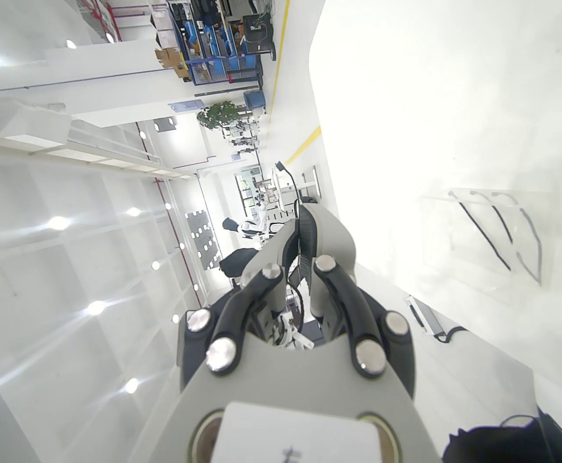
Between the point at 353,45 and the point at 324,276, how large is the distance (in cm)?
41.9

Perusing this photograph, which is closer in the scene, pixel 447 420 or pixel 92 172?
pixel 447 420

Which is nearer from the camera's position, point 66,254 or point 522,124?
point 522,124

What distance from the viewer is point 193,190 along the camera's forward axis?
674.5 cm

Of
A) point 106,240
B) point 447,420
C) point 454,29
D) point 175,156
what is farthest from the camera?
point 175,156

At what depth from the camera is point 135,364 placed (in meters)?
4.256

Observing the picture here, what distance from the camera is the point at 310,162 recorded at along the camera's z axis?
296.8 cm

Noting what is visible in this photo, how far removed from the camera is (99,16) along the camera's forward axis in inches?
180.51

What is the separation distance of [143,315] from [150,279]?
0.890 m

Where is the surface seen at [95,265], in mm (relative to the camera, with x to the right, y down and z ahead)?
(-4245, 1025, 4110)

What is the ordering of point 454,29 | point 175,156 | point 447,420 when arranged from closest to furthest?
1. point 454,29
2. point 447,420
3. point 175,156

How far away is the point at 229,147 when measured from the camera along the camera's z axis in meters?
6.586

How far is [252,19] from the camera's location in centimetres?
295.3

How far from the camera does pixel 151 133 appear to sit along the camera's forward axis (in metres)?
6.334

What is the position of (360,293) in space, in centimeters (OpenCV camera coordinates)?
(2.5, 3.0, 7.7)

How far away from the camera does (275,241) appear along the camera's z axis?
10.7cm

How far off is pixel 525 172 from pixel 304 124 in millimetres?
2916

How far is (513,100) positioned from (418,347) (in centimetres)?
186.8

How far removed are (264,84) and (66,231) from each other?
5.113m

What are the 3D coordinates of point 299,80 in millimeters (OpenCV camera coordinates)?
(17, -1772, 2527)

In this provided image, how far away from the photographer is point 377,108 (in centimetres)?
31.8

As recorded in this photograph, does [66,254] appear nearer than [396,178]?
No

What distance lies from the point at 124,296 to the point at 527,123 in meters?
6.235
